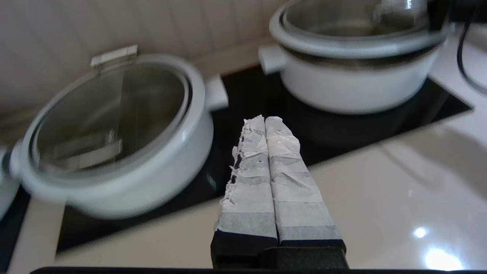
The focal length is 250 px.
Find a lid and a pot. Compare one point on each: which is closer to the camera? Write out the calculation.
Lid: pixel (120, 111), depth ≈ 53.6 cm
Pot: pixel (114, 151), depth ≈ 44.9 cm
Comparison: 44.9 < 53.6
Closer: pot
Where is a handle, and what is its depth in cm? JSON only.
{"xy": [271, 52], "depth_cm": 51.4}
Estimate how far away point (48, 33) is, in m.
0.542
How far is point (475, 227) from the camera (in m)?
0.352
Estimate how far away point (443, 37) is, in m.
0.373
